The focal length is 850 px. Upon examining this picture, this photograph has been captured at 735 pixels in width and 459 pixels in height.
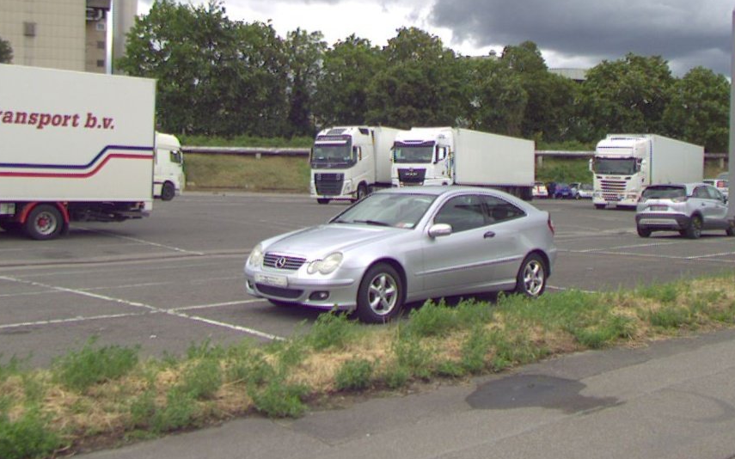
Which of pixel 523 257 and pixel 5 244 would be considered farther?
pixel 5 244

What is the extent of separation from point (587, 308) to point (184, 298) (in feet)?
15.3

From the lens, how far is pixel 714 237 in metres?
24.1

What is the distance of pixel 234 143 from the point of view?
76.3m

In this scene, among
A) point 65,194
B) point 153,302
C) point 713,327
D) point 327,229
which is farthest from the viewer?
point 65,194

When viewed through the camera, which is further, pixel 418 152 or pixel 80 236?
pixel 418 152

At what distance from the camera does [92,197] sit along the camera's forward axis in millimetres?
20715

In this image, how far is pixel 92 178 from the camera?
67.6 feet

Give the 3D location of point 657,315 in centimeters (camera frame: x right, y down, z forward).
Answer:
(281, 79, 865)

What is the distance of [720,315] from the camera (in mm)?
9283

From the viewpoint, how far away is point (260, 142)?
77.1 metres

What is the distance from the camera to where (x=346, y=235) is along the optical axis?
9109 millimetres

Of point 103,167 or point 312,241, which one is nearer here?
point 312,241

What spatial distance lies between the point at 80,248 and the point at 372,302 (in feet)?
38.6

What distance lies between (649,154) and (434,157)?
12669mm

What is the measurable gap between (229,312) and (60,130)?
493 inches

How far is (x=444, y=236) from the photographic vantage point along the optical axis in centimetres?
958

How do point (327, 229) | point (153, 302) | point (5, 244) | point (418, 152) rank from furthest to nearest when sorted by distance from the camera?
point (418, 152) → point (5, 244) → point (153, 302) → point (327, 229)

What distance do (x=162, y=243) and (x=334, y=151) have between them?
2442 centimetres

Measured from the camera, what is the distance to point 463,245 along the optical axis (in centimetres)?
976

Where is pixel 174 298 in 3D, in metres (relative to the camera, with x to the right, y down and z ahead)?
(-2.36, 0.80, 10.27)

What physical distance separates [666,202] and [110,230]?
1637cm

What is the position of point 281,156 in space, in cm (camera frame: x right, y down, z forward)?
(-789, -639, 7642)
